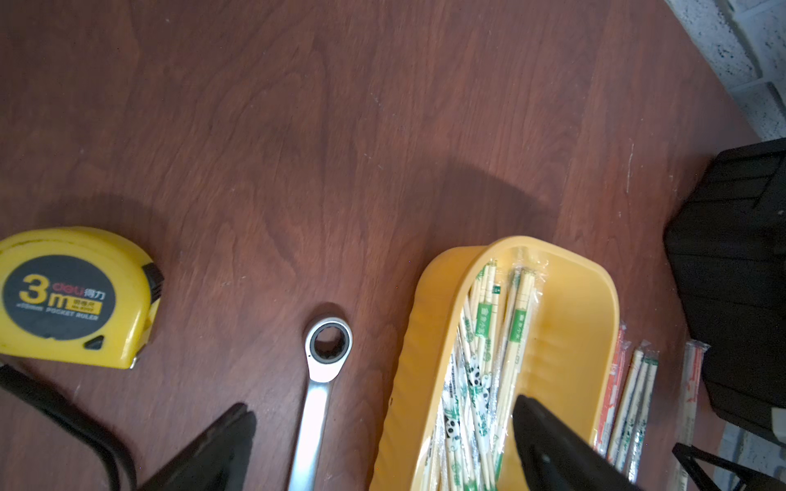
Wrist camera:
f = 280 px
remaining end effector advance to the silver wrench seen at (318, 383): 6 cm
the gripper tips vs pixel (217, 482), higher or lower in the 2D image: higher
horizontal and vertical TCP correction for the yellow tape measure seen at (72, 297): left by 13 cm and up by 2 cm
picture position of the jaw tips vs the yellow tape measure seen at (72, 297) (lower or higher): lower
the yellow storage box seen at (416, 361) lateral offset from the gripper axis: right by 2 cm
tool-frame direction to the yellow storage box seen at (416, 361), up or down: down
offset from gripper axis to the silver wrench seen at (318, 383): left by 5 cm and down by 7 cm
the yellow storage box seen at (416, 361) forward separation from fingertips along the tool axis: 7 cm
